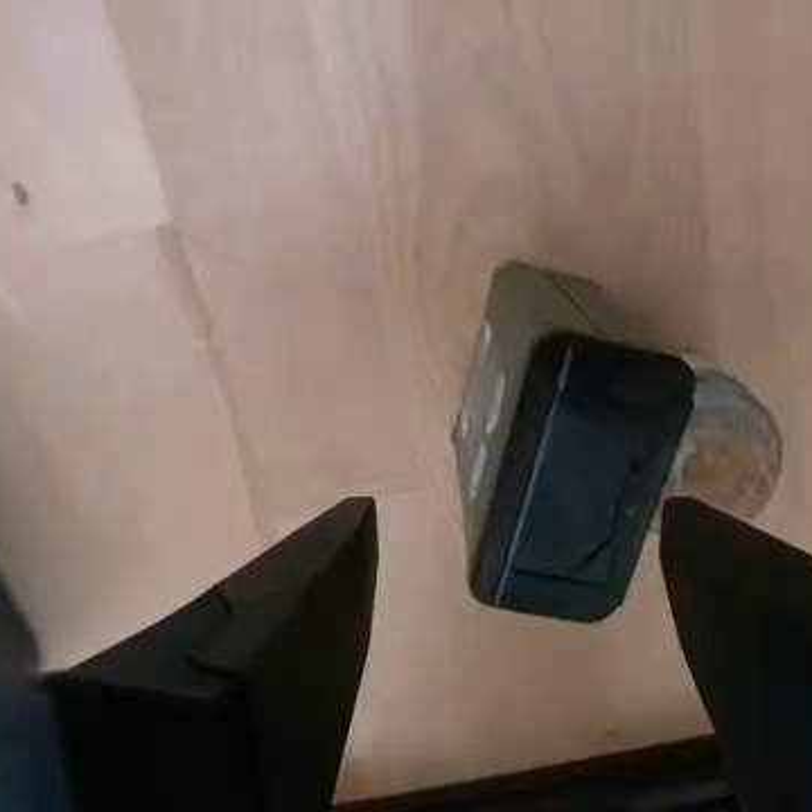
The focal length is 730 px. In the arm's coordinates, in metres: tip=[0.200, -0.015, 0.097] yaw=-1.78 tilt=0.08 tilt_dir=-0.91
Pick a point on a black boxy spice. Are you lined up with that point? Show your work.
Black boxy spice: pixel (569, 470)
Going straight down, the gripper lands at: (500, 482)
Error right in the picture ≈ 0.013 m
Error up in the picture ≈ 0.003 m
Picture right, in the arm's axes = (cos(yaw), sin(yaw)) = (cos(-1.78), sin(-1.78)) = (-0.208, -0.978)
Picture up, in the arm's axes = (-sin(yaw), cos(yaw)) = (0.978, -0.208)
Move = error right * picture right + error up * picture up = 0.013 * (-0.208, -0.978) + 0.003 * (0.978, -0.208) = (0.000, -0.013) m
Goal = tip + move = (0.200, -0.015) + (0.000, -0.013) = (0.200, -0.028) m
Length of the move = sqrt(0.000^2 + (-0.013)^2) = 0.013 m
Lined up (within 0.02 m)? 0.013 < 0.02, so yes
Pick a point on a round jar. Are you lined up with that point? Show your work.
Round jar: pixel (731, 443)
Going straight down, the gripper lands at: (500, 482)
Error right in the picture ≈ 0.054 m
Error up in the picture ≈ -0.002 m
Picture right, in the arm's axes = (cos(yaw), sin(yaw)) = (cos(-1.78), sin(-1.78)) = (-0.208, -0.978)
Picture up, in the arm's axes = (-sin(yaw), cos(yaw)) = (0.978, -0.208)
Move = error right * picture right + error up * picture up = 0.054 * (-0.208, -0.978) + (-0.002) * (0.978, -0.208) = (-0.013, -0.052) m
Goal = tip + move = (0.200, -0.015) + (-0.013, -0.052) = (0.187, -0.067) m
Length of the move = sqrt((-0.013)^2 + (-0.052)^2) = 0.054 m
Lined up (within 0.02 m)? 0.054 >= 0.02, so no
